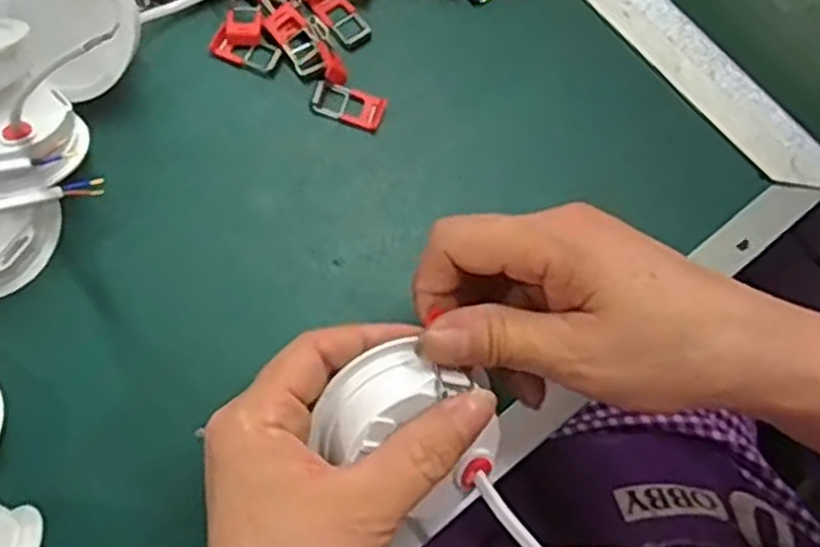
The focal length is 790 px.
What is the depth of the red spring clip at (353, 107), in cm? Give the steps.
Edges: (311, 93), (384, 118)
Real size ~ 4.0 cm
Apparent size = sqrt((384 - 311)**2 + (118 - 93)**2) = 77 px
Distance from the camera = focal length * real size / apparent size = 790 * 4.0 / 77 = 41.0 cm
